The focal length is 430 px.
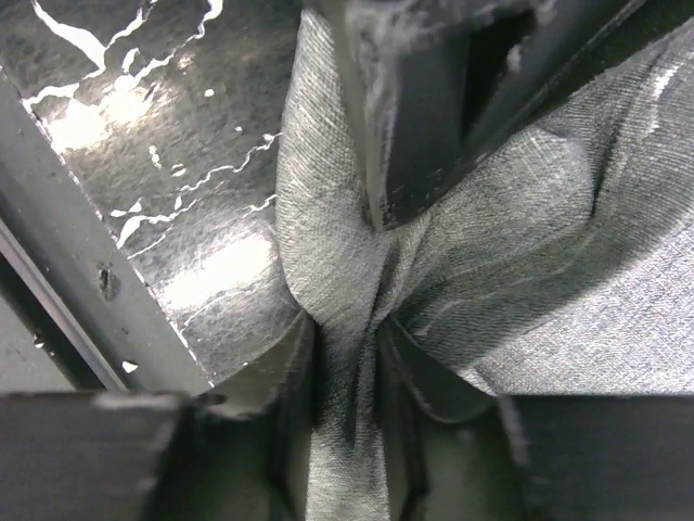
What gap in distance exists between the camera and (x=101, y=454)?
0.03 m

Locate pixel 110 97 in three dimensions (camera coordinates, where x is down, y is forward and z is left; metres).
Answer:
(-0.052, 0.130, 0.075)

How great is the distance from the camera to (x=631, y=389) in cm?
17.0

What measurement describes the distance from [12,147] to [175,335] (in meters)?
0.08

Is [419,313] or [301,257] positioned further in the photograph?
[419,313]

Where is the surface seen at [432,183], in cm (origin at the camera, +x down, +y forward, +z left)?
(-2.0, 10.5, -2.0)

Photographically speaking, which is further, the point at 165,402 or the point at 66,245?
the point at 66,245

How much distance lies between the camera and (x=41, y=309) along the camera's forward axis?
148 mm

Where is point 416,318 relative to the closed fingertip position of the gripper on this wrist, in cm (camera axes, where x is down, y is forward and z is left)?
(-0.1, 0.1, -2.5)

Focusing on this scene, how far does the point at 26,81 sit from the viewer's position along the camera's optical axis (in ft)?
0.42

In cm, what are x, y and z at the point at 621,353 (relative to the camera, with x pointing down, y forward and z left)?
(3.4, 16.3, -10.5)

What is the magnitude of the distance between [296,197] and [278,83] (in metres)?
0.04

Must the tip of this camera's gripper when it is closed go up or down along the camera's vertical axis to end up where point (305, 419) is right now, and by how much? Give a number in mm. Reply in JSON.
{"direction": "down", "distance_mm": 18}

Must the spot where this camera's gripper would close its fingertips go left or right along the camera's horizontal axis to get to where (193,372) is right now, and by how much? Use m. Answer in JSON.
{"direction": "left", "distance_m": 0.057}

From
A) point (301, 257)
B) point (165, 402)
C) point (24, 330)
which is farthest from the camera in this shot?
point (24, 330)

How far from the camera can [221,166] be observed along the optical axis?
13.8cm

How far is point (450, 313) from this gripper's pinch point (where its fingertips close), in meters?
0.04

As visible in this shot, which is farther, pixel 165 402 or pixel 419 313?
pixel 419 313

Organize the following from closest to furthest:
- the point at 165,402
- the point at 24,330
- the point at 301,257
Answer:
the point at 165,402, the point at 301,257, the point at 24,330

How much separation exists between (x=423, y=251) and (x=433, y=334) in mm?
30

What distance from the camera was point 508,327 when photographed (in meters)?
0.15

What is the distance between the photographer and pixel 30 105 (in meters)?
0.13

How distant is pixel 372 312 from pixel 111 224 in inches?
3.60

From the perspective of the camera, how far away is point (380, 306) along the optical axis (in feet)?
0.45

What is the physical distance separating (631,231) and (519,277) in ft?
0.13

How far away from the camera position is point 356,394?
0.454 ft

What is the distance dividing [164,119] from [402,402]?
0.11 meters
